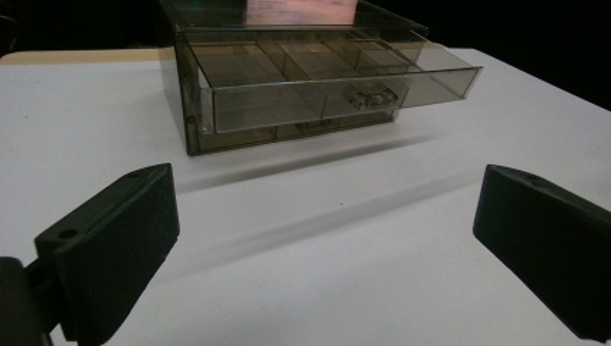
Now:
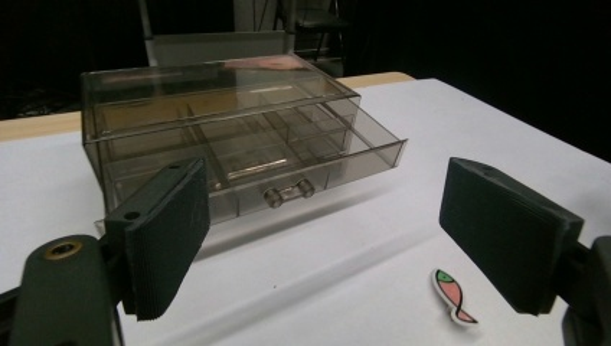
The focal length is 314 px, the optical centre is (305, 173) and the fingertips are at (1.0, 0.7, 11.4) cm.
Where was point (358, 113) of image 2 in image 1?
[424, 45]
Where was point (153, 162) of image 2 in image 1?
[235, 64]
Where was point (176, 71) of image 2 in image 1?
out of view
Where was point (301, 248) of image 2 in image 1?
[363, 175]
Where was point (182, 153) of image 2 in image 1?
[258, 61]
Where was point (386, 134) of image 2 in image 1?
[457, 61]
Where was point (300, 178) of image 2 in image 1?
[382, 87]
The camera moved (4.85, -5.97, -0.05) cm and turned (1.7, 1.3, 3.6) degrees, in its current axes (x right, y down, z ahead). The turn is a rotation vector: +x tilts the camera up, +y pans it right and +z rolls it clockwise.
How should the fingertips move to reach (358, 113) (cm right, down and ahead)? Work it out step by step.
Match in image 1: (424, 45)
Lens distortion: small
Without the rotation = (424, 45) rotated by (-1.7, -1.3, -3.6) degrees = (407, 50)
Disparity in y = 50 - 113 = -63 px
Pixels from centre = 50 - 173 = -123 px
Depth = (focal length × move down - pixels from centre × move ahead) / disparity = (314 × (-5.97) - (-123) × (-0.05)) / (-63) = (-1874.58 - 6.15) / (-63) = -1880.73 / (-63) = 29.9 cm
Right of the camera = (x - centre x) × depth / focal length = (358 - 305) × 29.9 / 314 = 5.0 cm
Down from the camera = (y - centre y) × depth / focal length = (113 - 173) × 29.9 / 314 = -5.7 cm
Offset = (right, down, depth) - fingertips = (5.0, -5.7, 29.9) - (1.0, 0.7, 11.4) = (4.0, -6.4, 18.5) cm
Between the fingers? no
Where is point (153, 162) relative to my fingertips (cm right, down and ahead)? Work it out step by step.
Match in image 1: (235, 64)
Lens distortion: small
Without the rotation = (235, 64) rotated by (-1.7, -1.3, -3.6) degrees = (222, 79)
Disparity in y = 79 - 162 = -83 px
Pixels from centre = 79 - 173 = -94 px
Depth = (focal length × move down - pixels from centre × move ahead) / disparity = (314 × (-5.97) - (-94) × (-0.05)) / (-83) = (-1874.58 - 4.7) / (-83) = -1879.28 / (-83) = 22.6 cm
Right of the camera = (x - centre x) × depth / focal length = (153 - 305) × 22.6 / 314 = -10.9 cm
Down from the camera = (y - centre y) × depth / focal length = (162 - 173) × 22.6 / 314 = -0.8 cm
Offset = (right, down, depth) - fingertips = (-10.9, -0.8, 22.6) - (1.0, 0.7, 11.4) = (-11.9, -1.5, 11.2) cm
Between the fingers? no
